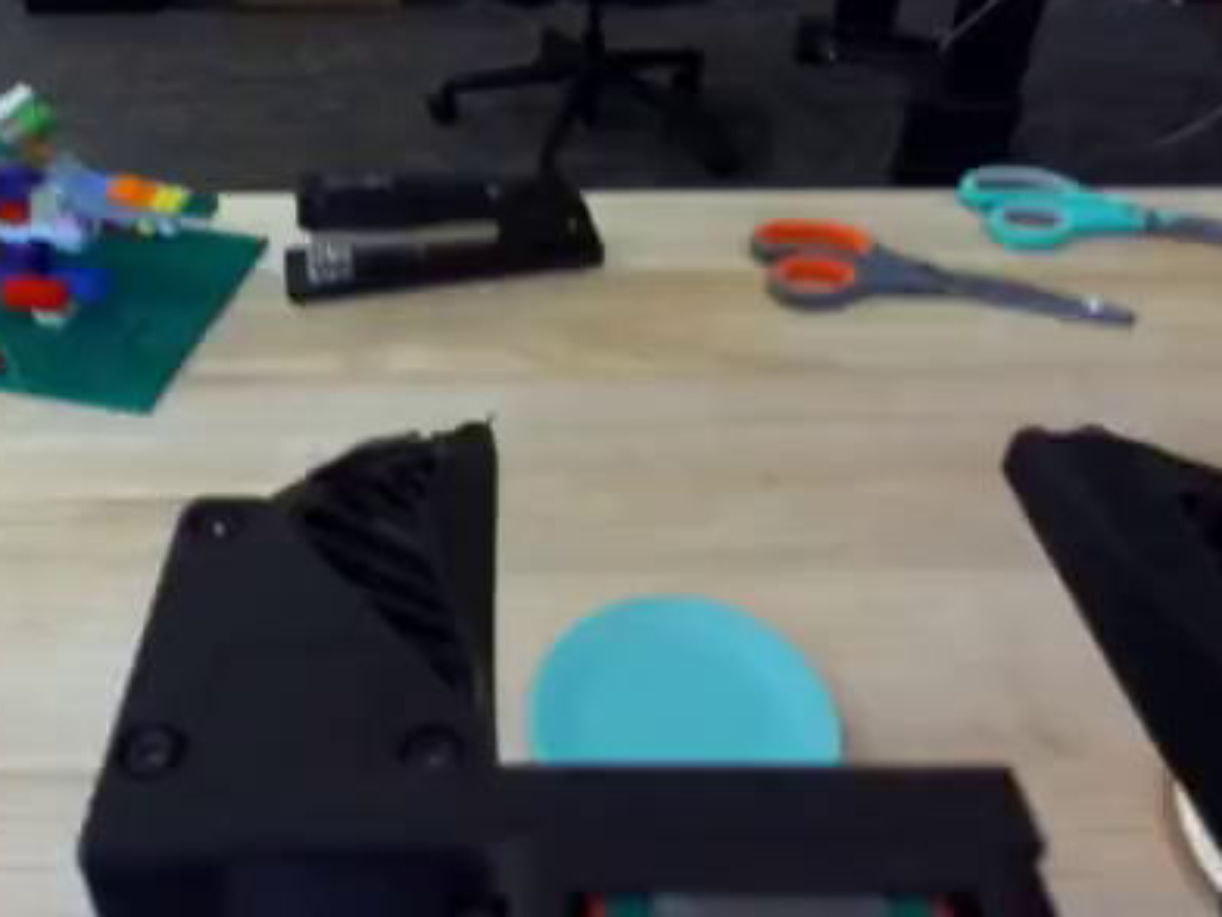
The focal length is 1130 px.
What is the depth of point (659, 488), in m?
0.531
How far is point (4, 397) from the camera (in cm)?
58.1
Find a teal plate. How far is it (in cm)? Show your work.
Position in the image: (690, 684)
Edges: (534, 679), (824, 682)
Size in pixels = √((824 − 534)² + (682 − 679)²) = 290 px
Actual size ≈ 11.2 cm
Depth = focal length × actual size / size in pixels = 1130 × 11.2 / 290 = 43.6 cm
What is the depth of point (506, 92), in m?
2.824
